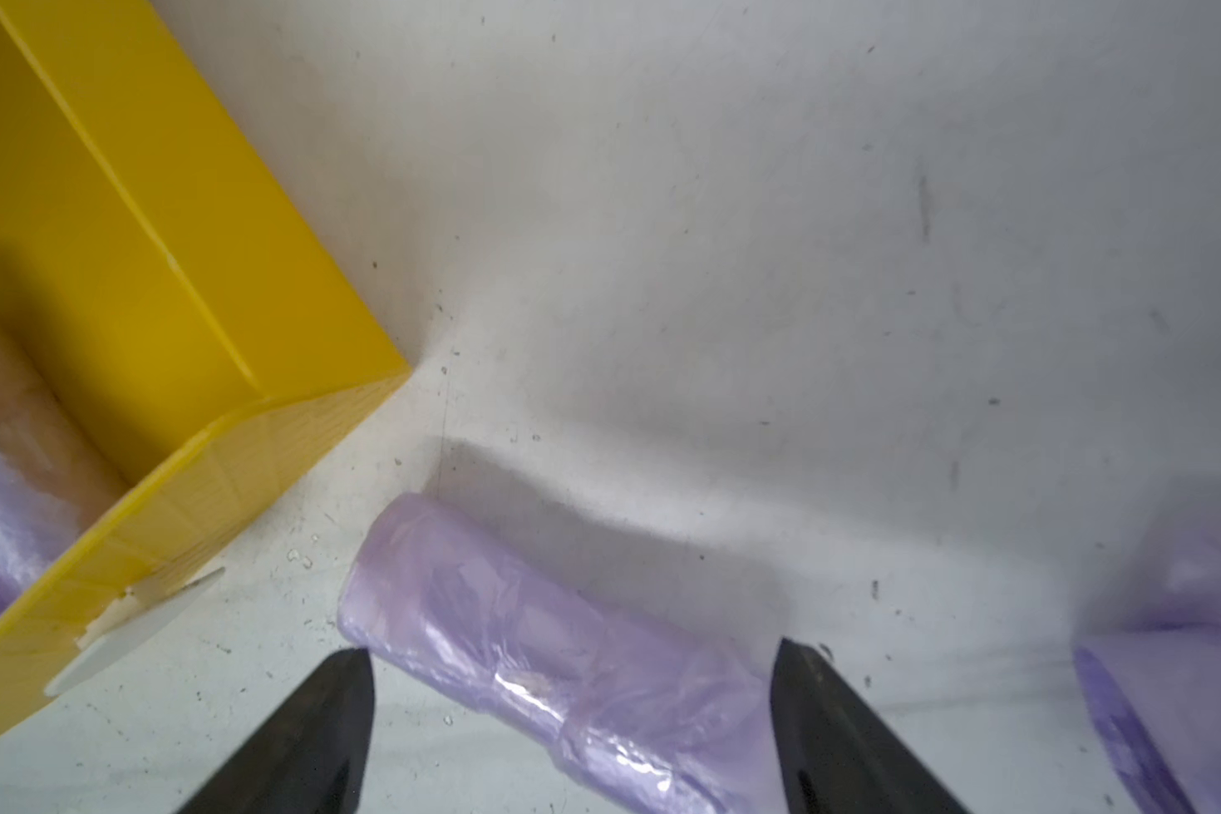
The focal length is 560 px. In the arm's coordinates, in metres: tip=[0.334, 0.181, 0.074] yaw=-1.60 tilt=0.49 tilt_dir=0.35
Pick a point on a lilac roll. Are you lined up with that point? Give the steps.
Lilac roll: at (642, 703)
Where the gripper would land: (615, 565)
Offset right in the image ≈ 0.009 m
Offset up in the image ≈ -0.016 m
Image right, in the arm's axes = (cos(yaw), sin(yaw)) = (cos(-1.60), sin(-1.60)) = (-0.029, -1.000)
Image up, in the arm's axes = (-sin(yaw), cos(yaw)) = (1.000, -0.029)
Move = offset right × image right + offset up × image up = 0.009 × (-0.029, -1.000) + (-0.016) × (1.000, -0.029) = (-0.016, -0.009) m
Target = tip + move = (0.334, 0.181) + (-0.016, -0.009) = (0.318, 0.172) m
Distance to move = √((-0.016)² + (-0.009)²) = 0.018 m
Lined up (within 0.02 m)? 0.018 < 0.02, so yes
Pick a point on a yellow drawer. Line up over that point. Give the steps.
Yellow drawer: at (27, 165)
Where the gripper would land: (615, 565)
Offset right in the image ≈ -0.189 m
Offset up in the image ≈ 0.108 m
Image right, in the arm's axes = (cos(yaw), sin(yaw)) = (cos(-1.60), sin(-1.60)) = (-0.029, -1.000)
Image up, in the arm's axes = (-sin(yaw), cos(yaw)) = (1.000, -0.029)
Move = offset right × image right + offset up × image up = -0.189 × (-0.029, -1.000) + 0.108 × (1.000, -0.029) = (0.113, 0.186) m
Target = tip + move = (0.334, 0.181) + (0.113, 0.186) = (0.447, 0.367) m
Distance to move = √(0.113² + 0.186²) = 0.218 m
Lined up already (within 0.02 m)? 0.218 ≥ 0.02, so no
